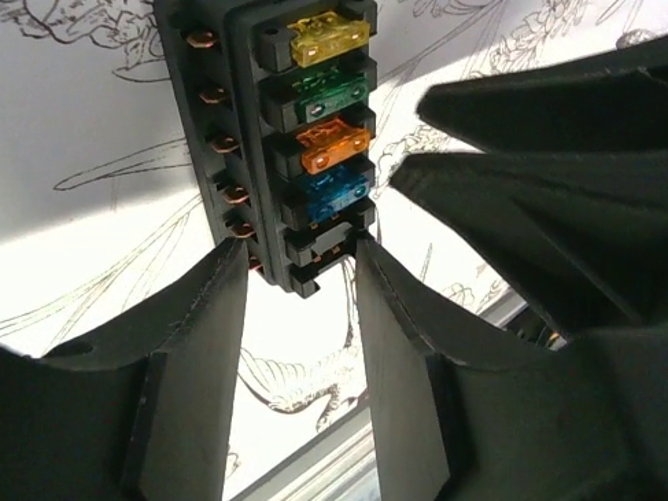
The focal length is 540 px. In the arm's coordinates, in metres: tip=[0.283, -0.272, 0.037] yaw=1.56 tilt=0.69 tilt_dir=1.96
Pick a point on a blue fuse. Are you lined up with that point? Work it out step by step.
Blue fuse: at (336, 188)
Spot straight below the gripper: (278, 245)
Error right in the picture ≈ 0.016 m
Error up in the picture ≈ 0.016 m
Picture right, in the arm's axes = (cos(yaw), sin(yaw)) = (cos(1.56), sin(1.56)) = (0.011, 1.000)
Picture up, in the arm's axes = (-sin(yaw), cos(yaw)) = (-1.000, 0.011)
Move = error right · picture right + error up · picture up = 0.016 · (0.011, 1.000) + 0.016 · (-1.000, 0.011) = (-0.016, 0.016) m
New position = tip + move = (0.283, -0.272) + (-0.016, 0.016) = (0.267, -0.256) m
Distance to move = √((-0.016)² + 0.016²) = 0.023 m
Lined up (within 0.02 m)? 0.023 ≥ 0.02, so no
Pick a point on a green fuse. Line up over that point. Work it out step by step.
Green fuse: at (327, 89)
Spot straight below the gripper: (278, 245)
Error right in the picture ≈ 0.013 m
Error up in the picture ≈ 0.046 m
Picture right, in the arm's axes = (cos(yaw), sin(yaw)) = (cos(1.56), sin(1.56)) = (0.011, 1.000)
Picture up, in the arm's axes = (-sin(yaw), cos(yaw)) = (-1.000, 0.011)
Move = error right · picture right + error up · picture up = 0.013 · (0.011, 1.000) + 0.046 · (-1.000, 0.011) = (-0.046, 0.014) m
New position = tip + move = (0.283, -0.272) + (-0.046, 0.014) = (0.237, -0.258) m
Distance to move = √((-0.046)² + 0.014²) = 0.048 m
Lined up before moving (within 0.02 m)? 0.048 ≥ 0.02, so no
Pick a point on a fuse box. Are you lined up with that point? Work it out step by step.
Fuse box: at (269, 30)
Spot straight below the gripper: (278, 245)
Error right in the picture ≈ 0.000 m
Error up in the picture ≈ 0.061 m
Picture right, in the arm's axes = (cos(yaw), sin(yaw)) = (cos(1.56), sin(1.56)) = (0.011, 1.000)
Picture up, in the arm's axes = (-sin(yaw), cos(yaw)) = (-1.000, 0.011)
Move = error right · picture right + error up · picture up = 0.000 · (0.011, 1.000) + 0.061 · (-1.000, 0.011) = (-0.061, 0.001) m
New position = tip + move = (0.283, -0.272) + (-0.061, 0.001) = (0.222, -0.271) m
Distance to move = √((-0.061)² + 0.001²) = 0.061 m
Lined up (within 0.02 m)? 0.061 ≥ 0.02, so no
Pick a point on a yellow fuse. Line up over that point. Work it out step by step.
Yellow fuse: at (327, 35)
Spot straight below the gripper: (278, 245)
Error right in the picture ≈ 0.012 m
Error up in the picture ≈ 0.059 m
Picture right, in the arm's axes = (cos(yaw), sin(yaw)) = (cos(1.56), sin(1.56)) = (0.011, 1.000)
Picture up, in the arm's axes = (-sin(yaw), cos(yaw)) = (-1.000, 0.011)
Move = error right · picture right + error up · picture up = 0.012 · (0.011, 1.000) + 0.059 · (-1.000, 0.011) = (-0.059, 0.013) m
New position = tip + move = (0.283, -0.272) + (-0.059, 0.013) = (0.224, -0.259) m
Distance to move = √((-0.059)² + 0.013²) = 0.060 m
Lined up before moving (within 0.02 m)? 0.060 ≥ 0.02, so no
